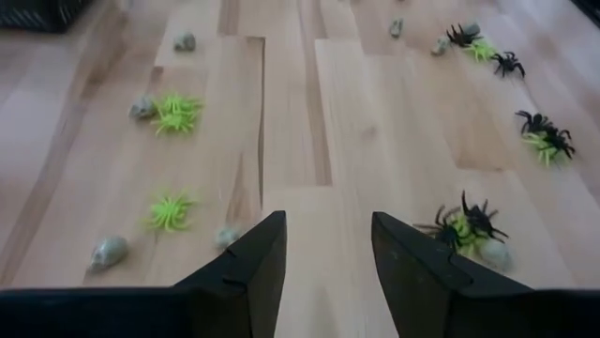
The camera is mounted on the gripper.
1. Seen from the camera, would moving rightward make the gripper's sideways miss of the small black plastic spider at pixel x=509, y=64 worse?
No
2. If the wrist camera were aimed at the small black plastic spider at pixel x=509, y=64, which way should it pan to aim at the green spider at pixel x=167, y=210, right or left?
Left
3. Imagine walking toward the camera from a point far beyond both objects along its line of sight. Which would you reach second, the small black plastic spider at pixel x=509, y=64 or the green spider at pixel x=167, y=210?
The green spider
